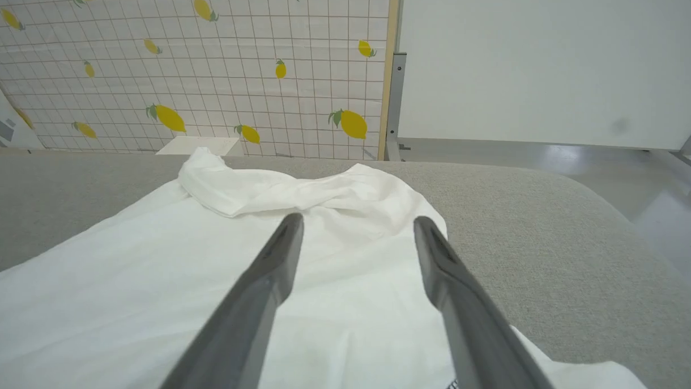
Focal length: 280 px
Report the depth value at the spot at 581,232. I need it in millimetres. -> Roughly 291 mm from the viewpoint.
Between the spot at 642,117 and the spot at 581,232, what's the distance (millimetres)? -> Roughly 1080 mm in a straight line.
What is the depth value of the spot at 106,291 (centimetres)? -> The spot at 106,291 sits about 20 cm away.
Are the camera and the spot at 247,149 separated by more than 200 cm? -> No
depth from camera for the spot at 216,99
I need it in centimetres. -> I'd say 85 cm.
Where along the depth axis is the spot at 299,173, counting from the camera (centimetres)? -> It's about 36 cm away.
